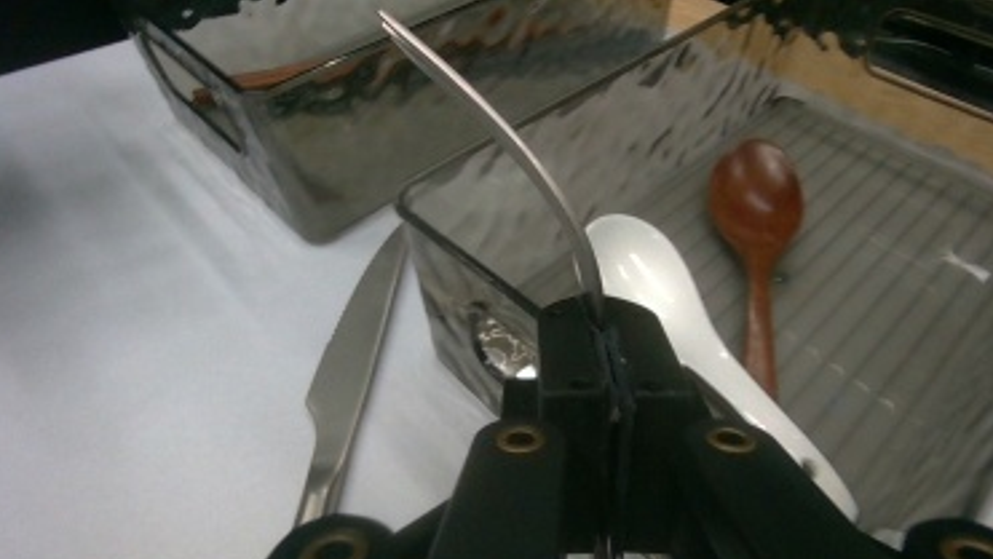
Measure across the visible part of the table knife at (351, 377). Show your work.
Real size ≈ 2.2 cm
Opposite edges: (317, 367), (372, 383)
Size in pixels = √((372 - 317)² + (383 - 367)²) = 57 px
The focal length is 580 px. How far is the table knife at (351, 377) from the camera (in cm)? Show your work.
Distance from the camera = focal length × real size / size in pixels = 580 × 2.2 / 57 = 22.4 cm
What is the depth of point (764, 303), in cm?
22.3
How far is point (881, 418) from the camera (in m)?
0.204
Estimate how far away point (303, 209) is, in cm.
24.4
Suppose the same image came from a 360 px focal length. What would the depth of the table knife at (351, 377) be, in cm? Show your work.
Distance from the camera = focal length × real size / size in pixels = 360 × 2.2 / 57 = 13.9 cm
